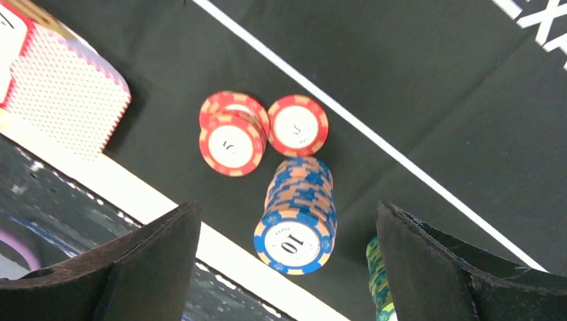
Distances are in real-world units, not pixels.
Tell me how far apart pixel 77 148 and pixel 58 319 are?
0.649 ft

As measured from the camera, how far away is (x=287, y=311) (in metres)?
0.28

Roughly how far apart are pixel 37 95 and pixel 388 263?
0.23 m

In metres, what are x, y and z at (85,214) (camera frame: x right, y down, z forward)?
(-0.155, 0.042, 0.271)

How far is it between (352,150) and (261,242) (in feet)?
0.28

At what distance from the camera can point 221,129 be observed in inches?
8.19

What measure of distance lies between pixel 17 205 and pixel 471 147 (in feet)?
1.10

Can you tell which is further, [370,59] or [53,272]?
[370,59]

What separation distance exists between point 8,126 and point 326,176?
23.1 cm

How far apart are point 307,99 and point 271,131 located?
0.098 feet

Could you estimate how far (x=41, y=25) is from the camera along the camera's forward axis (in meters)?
0.20

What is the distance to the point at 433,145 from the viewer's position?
20.9 centimetres

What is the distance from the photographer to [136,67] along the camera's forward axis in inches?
8.59

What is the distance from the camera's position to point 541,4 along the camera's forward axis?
171 millimetres

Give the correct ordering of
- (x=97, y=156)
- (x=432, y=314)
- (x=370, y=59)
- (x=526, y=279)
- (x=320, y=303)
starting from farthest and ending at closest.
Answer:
(x=320, y=303), (x=97, y=156), (x=370, y=59), (x=432, y=314), (x=526, y=279)

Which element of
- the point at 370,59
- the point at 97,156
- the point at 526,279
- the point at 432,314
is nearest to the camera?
the point at 526,279

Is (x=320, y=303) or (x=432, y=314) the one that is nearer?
(x=432, y=314)

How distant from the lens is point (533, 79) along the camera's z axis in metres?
0.18

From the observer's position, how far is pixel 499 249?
0.23m

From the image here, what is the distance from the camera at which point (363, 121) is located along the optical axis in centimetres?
21.0

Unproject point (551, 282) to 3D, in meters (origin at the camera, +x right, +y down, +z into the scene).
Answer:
(0.054, 0.025, 0.067)

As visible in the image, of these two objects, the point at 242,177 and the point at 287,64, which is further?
the point at 242,177

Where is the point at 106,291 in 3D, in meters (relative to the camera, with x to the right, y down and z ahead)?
(-0.038, 0.028, 0.074)
